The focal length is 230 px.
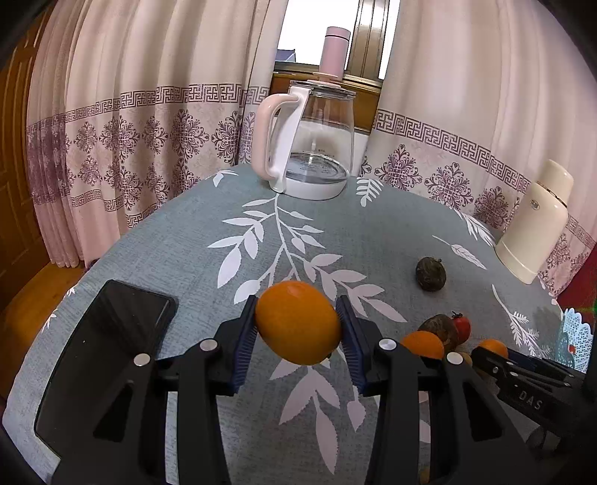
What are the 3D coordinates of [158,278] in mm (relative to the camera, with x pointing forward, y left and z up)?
(181, 125, -31)

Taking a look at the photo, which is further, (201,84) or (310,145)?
(201,84)

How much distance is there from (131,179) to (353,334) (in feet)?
2.47

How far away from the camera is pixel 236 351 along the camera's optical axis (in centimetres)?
7.3

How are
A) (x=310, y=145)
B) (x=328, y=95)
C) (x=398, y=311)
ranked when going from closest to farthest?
(x=398, y=311) → (x=328, y=95) → (x=310, y=145)

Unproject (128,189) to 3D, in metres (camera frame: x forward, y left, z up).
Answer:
(0.567, 0.527, 0.171)

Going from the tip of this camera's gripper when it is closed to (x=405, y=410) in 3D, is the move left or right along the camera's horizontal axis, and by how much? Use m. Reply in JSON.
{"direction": "right", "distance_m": 0.029}

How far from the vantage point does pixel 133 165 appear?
54.1 centimetres

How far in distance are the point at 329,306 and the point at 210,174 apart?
0.56m

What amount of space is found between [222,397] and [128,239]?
7.67 inches

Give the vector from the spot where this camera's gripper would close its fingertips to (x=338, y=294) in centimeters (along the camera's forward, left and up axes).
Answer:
(8.0, -4.0, -1.2)

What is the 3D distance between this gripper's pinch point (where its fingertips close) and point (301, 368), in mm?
56

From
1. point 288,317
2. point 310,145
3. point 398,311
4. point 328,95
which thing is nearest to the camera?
point 288,317

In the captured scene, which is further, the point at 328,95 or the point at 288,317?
the point at 328,95

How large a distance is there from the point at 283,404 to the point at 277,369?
0.088 feet

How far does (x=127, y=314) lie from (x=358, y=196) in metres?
0.39

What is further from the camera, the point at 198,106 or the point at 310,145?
the point at 198,106

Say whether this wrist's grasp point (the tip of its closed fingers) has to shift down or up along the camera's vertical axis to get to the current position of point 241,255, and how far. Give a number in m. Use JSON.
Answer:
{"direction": "up", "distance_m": 0.024}

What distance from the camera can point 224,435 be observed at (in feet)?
0.32

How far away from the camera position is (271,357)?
0.15m

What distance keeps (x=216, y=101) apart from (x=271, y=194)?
0.33m

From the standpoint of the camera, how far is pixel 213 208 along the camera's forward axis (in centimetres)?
28.5

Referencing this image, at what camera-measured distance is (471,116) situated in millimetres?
370

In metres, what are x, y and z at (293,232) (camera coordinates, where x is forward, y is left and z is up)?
(0.275, 0.004, 0.014)

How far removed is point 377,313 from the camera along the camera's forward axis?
19.7 cm

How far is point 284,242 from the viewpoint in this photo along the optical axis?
259mm

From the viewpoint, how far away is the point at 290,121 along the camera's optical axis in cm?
30.3
